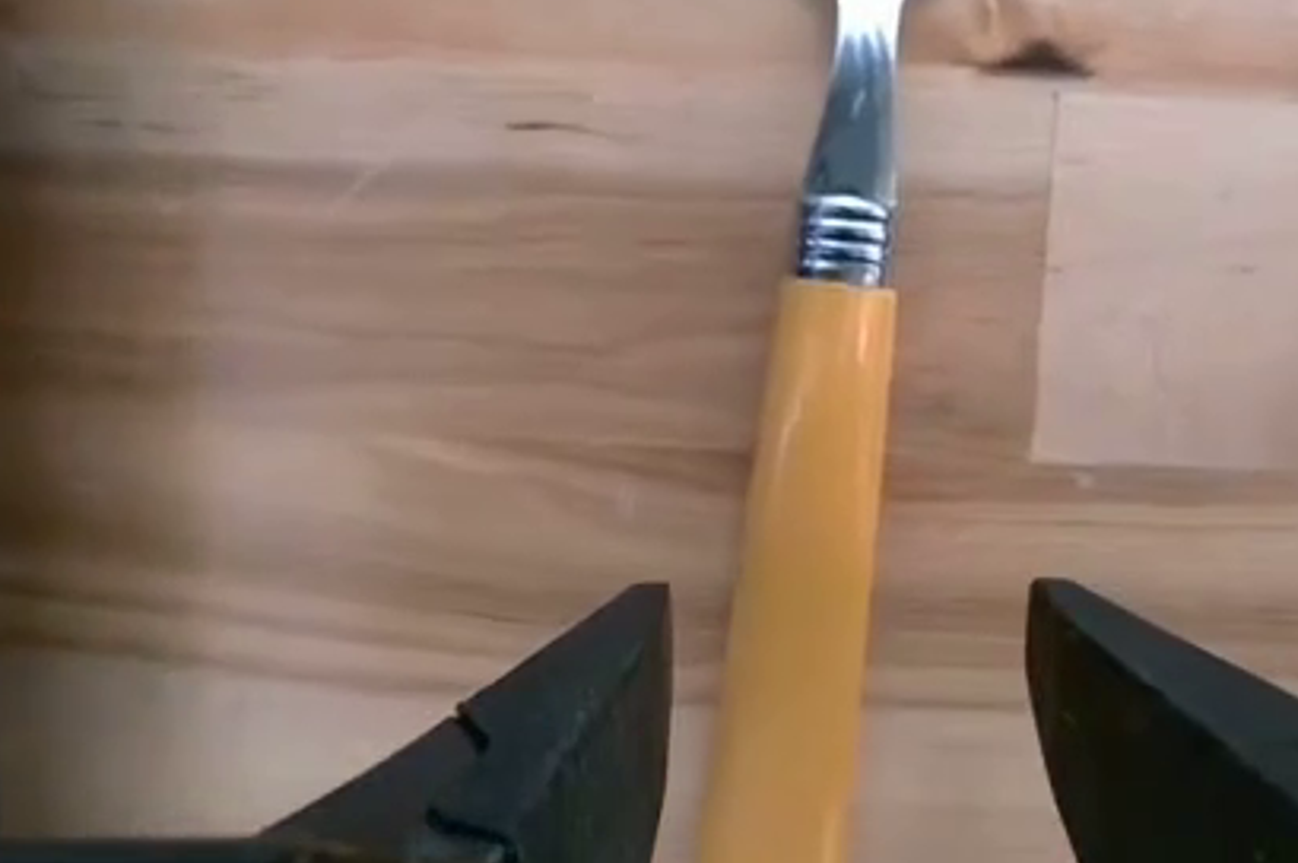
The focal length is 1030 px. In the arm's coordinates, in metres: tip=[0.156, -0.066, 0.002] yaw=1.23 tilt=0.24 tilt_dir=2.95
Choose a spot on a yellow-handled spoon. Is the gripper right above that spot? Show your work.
Yellow-handled spoon: pixel (807, 509)
Going straight down, the gripper lands at: (858, 586)
Gap right in the picture ≈ -0.007 m
Gap up in the picture ≈ 0.009 m
Picture right, in the arm's axes = (cos(yaw), sin(yaw)) = (cos(1.23), sin(1.23)) = (0.334, 0.942)
Picture up, in the arm's axes = (-sin(yaw), cos(yaw)) = (-0.942, 0.334)
Move = gap right × picture right + gap up × picture up = -0.007 × (0.334, 0.942) + 0.009 × (-0.942, 0.334) = (-0.011, -0.004) m
Target = tip + move = (0.156, -0.066) + (-0.011, -0.004) = (0.145, -0.070) m
Length of the move = √((-0.011)² + (-0.004)²) = 0.012 m
Lined up (within 0.02 m)? 0.012 < 0.02, so yes
